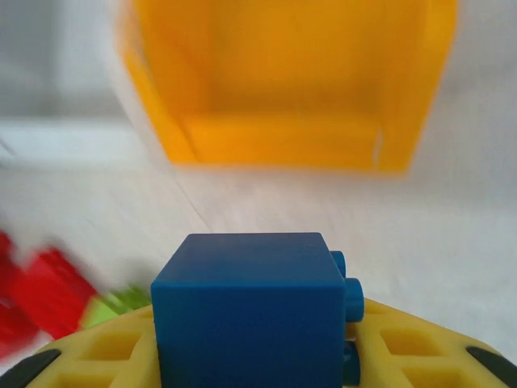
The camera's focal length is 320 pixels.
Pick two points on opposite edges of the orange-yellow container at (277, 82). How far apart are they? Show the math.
Physical span: about 12.8 cm
Opposite edges: (136, 85), (435, 85)
Apparent span = 435 - 136 = 299 px
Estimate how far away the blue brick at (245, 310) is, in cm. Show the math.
Physical span: about 3.7 cm
Opposite edges: (154, 310), (346, 310)
Apparent span = 346 - 154 = 192 px
Distance from the camera = focal length * physical span / apparent span = 320 * 3.7 / 192 = 6.2 cm
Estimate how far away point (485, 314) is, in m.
0.165
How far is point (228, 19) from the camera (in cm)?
19.6
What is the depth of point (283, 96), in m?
0.188
